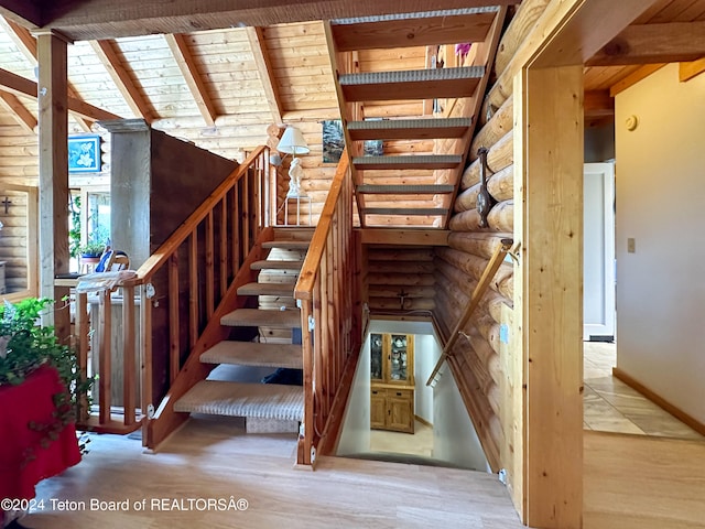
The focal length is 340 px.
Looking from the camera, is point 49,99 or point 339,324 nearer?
point 49,99

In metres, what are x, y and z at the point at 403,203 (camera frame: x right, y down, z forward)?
(0.86, -1.02, 5.65)

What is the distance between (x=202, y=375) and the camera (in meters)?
2.39

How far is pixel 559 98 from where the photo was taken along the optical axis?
1.40 m

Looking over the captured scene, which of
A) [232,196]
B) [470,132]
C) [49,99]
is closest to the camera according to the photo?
[49,99]

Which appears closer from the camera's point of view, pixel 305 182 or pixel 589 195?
pixel 589 195

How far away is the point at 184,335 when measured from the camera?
7.85ft

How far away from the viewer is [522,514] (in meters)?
1.46

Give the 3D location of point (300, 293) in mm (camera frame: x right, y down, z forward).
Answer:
(-260, 145, 1673)

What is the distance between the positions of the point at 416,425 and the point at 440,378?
2.73 metres

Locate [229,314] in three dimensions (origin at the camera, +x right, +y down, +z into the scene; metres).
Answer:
(-0.97, 0.40, 2.68)

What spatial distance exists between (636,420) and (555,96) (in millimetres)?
2315

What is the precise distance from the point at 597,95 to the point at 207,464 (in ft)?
14.2

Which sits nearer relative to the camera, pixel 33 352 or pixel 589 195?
pixel 33 352

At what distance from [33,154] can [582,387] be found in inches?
336

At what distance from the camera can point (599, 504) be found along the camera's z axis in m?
1.59

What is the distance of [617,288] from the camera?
306 cm

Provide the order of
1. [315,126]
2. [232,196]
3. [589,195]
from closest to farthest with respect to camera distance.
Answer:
[232,196] < [589,195] < [315,126]

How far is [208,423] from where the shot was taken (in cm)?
218

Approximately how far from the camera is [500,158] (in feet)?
6.22

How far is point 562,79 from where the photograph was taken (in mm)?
1397

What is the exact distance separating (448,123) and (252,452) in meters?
2.43

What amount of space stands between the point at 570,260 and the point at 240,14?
1.89 metres
